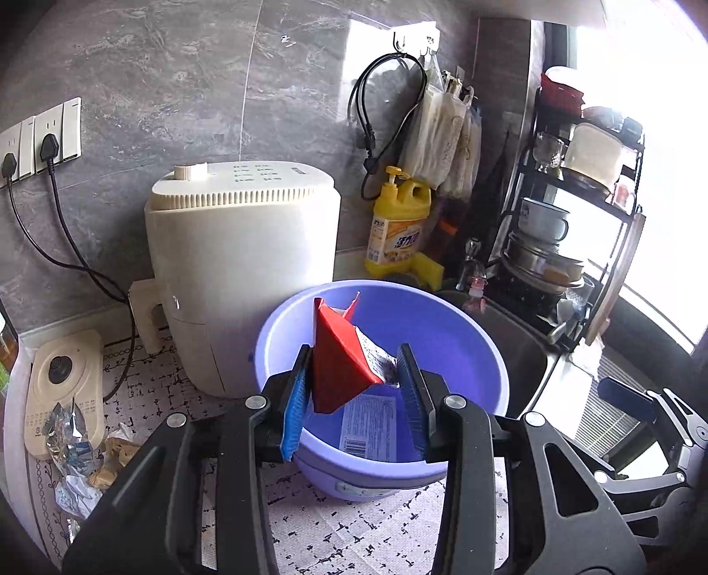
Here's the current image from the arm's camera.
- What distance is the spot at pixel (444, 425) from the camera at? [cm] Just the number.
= 7.1
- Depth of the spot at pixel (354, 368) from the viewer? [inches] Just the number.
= 3.8
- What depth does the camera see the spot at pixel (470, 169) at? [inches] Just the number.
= 22.4
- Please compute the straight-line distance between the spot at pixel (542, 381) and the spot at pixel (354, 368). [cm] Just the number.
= 46.8
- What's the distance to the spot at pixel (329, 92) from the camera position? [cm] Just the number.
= 38.7
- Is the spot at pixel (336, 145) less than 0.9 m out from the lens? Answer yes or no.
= Yes
